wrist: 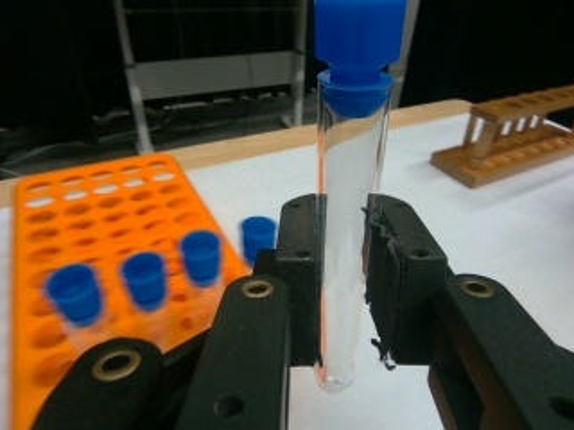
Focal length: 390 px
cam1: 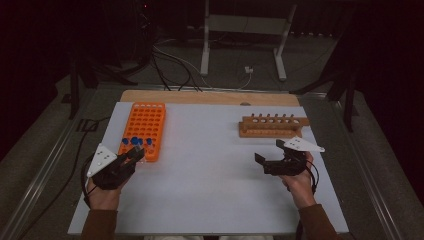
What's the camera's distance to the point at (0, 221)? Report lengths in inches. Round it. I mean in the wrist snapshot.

14in.

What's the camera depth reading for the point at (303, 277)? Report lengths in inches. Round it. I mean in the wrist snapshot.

3in.

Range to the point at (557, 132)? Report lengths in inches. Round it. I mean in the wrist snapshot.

21in.

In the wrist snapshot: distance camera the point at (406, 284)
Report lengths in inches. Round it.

3in.

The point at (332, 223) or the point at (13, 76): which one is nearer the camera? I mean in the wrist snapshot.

The point at (332, 223).

